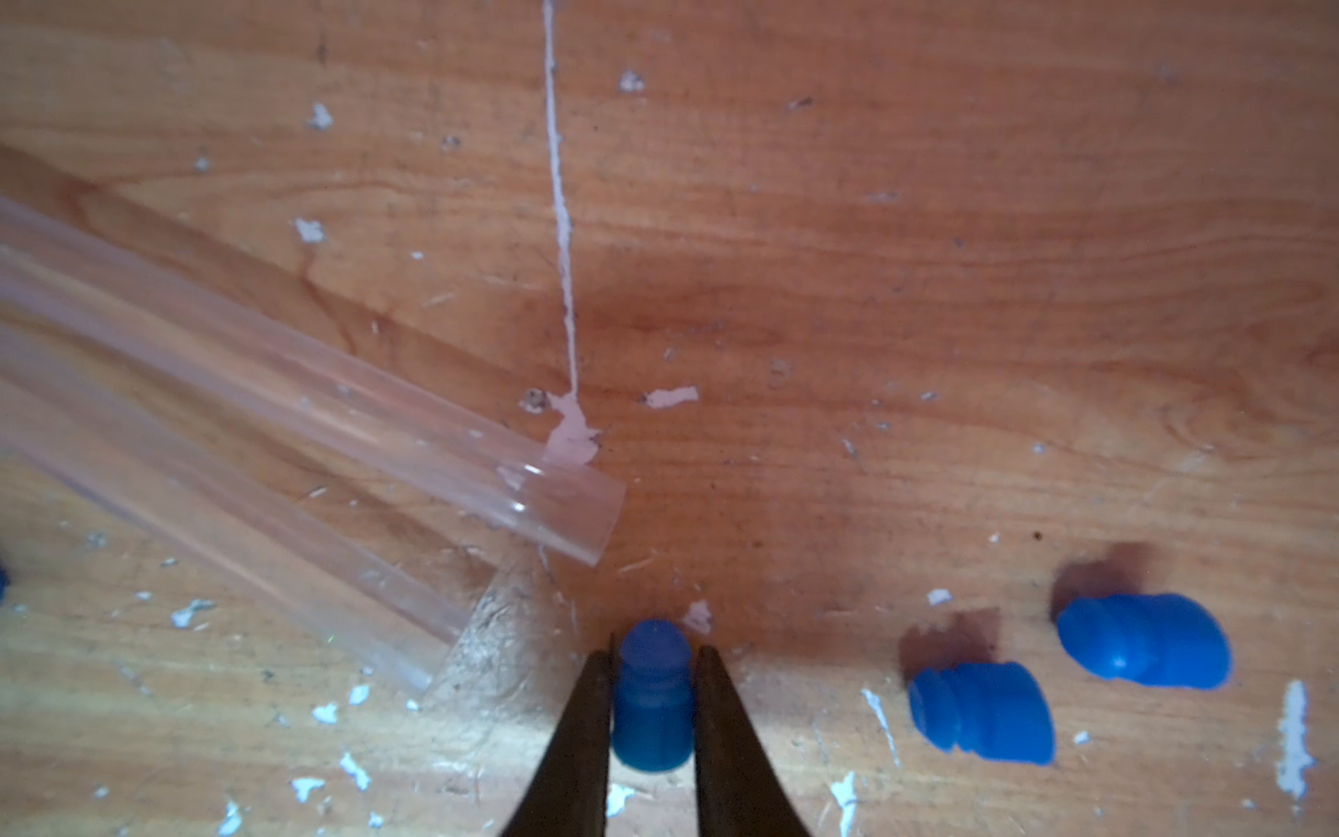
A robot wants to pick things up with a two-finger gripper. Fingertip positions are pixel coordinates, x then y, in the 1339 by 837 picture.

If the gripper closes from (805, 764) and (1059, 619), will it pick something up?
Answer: No

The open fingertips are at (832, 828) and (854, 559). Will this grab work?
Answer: No

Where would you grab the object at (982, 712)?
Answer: [[955, 771], [959, 603]]

